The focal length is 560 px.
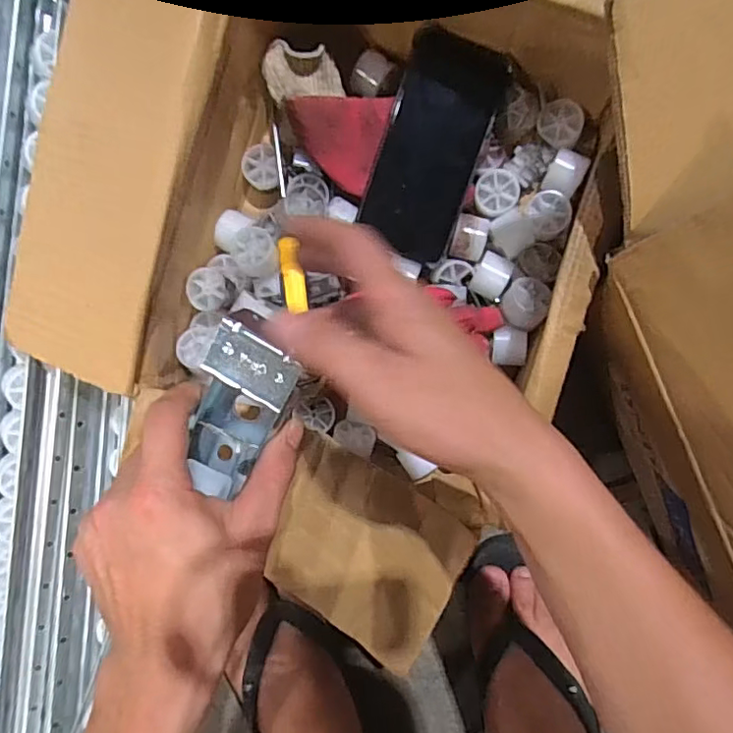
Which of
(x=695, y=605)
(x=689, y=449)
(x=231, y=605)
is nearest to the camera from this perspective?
(x=695, y=605)

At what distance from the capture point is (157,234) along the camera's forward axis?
363 mm

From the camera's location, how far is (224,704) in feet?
1.657

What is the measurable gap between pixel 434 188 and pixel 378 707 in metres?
0.442

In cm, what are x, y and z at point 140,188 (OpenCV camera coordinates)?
(-14.7, -11.6, 36.8)

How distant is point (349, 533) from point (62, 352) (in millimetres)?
240

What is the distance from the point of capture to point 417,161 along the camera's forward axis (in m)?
0.436

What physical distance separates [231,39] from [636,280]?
12.43 inches

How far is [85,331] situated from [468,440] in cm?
28.7

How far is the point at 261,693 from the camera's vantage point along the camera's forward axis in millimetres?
447

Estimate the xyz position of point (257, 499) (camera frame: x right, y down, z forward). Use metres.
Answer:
(-0.054, 0.066, 0.281)

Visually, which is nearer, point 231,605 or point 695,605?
point 695,605

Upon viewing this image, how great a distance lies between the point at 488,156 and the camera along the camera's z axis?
45.7 cm

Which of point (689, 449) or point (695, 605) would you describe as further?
point (689, 449)

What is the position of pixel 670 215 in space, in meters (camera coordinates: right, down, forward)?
(0.177, -0.088, 0.327)

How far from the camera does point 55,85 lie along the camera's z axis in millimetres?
408

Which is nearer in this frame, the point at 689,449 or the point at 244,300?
the point at 689,449

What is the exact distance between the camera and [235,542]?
10.56 inches

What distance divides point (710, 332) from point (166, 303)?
13.86 inches

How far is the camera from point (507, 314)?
0.432 m

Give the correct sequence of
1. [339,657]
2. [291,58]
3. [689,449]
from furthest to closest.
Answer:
[339,657] > [291,58] > [689,449]

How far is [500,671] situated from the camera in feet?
1.432

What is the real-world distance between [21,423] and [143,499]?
0.814 ft
